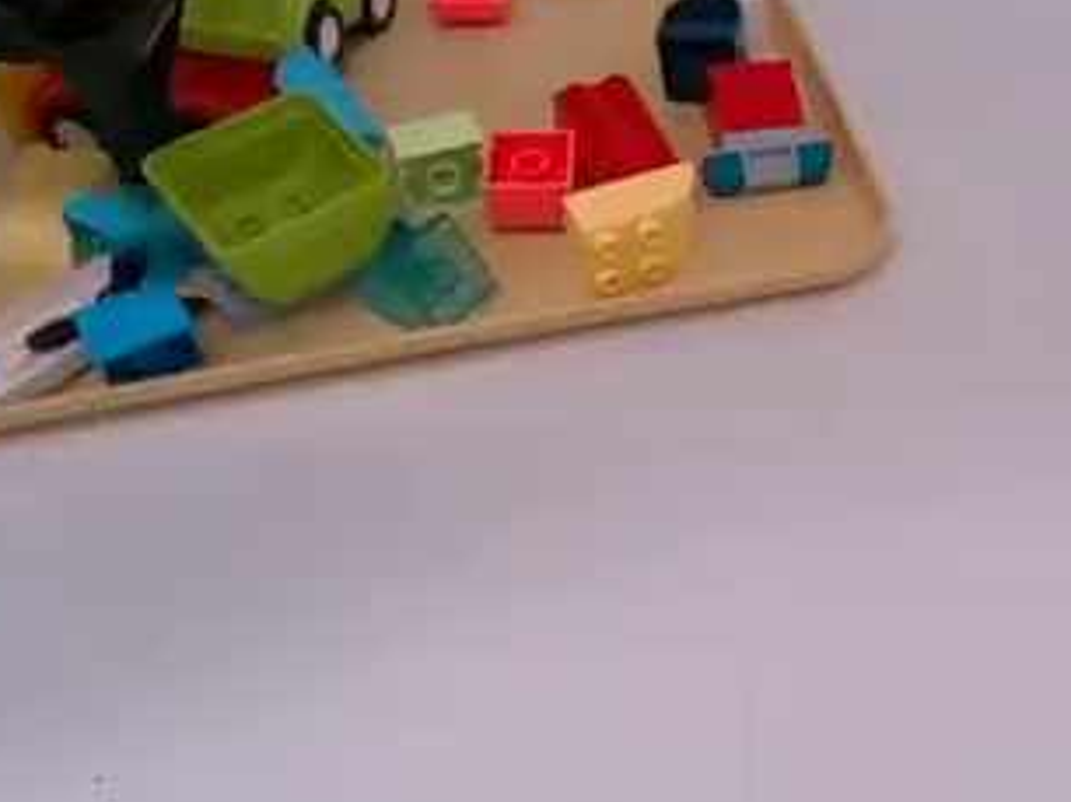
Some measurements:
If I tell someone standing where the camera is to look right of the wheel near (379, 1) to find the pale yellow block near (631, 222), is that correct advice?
Yes.

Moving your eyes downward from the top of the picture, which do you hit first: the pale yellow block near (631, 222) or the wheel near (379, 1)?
The wheel.

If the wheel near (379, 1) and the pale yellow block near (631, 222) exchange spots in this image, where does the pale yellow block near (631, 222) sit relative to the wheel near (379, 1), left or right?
Left.

